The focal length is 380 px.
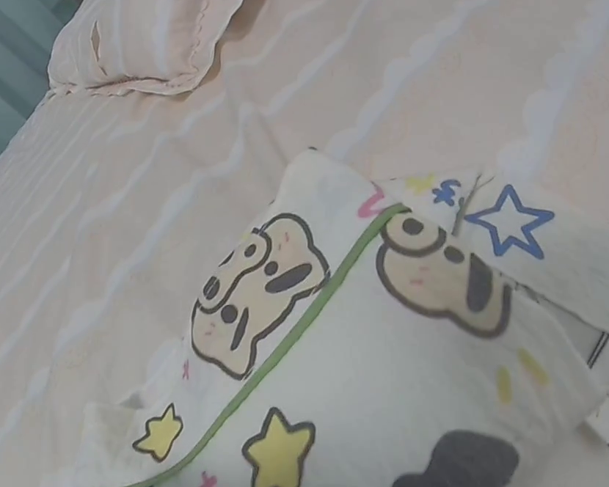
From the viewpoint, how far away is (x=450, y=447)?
0.070m

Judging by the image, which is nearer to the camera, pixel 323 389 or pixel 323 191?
pixel 323 389

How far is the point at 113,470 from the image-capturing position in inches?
3.82

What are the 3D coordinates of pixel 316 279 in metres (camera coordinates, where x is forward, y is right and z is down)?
(0.102, 0.003, 0.009)

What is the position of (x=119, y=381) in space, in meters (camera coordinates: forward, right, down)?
(0.152, -0.084, 0.062)

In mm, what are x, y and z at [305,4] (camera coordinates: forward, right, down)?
(325, 9, -214)

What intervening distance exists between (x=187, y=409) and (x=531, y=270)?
11.7 centimetres

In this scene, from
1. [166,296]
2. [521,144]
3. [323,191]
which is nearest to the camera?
[323,191]

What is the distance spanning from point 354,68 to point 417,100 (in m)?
0.058

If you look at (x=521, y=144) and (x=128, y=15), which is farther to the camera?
(x=128, y=15)

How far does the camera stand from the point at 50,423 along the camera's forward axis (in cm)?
15.5

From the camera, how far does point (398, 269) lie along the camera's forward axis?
9.4cm

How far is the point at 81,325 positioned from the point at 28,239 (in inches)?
7.85

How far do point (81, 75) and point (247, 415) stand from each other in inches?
24.58

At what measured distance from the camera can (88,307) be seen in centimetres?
19.7

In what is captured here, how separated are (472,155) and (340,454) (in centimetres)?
12.6

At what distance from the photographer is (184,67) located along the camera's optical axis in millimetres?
348

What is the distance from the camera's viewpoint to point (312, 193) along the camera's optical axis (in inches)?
4.51

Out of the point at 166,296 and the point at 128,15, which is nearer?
the point at 166,296

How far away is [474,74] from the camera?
0.182 meters

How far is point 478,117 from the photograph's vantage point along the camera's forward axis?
16.4 cm

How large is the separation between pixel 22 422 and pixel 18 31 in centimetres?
147.8

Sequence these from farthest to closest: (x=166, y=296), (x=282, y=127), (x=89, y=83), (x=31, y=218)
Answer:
1. (x=89, y=83)
2. (x=31, y=218)
3. (x=282, y=127)
4. (x=166, y=296)
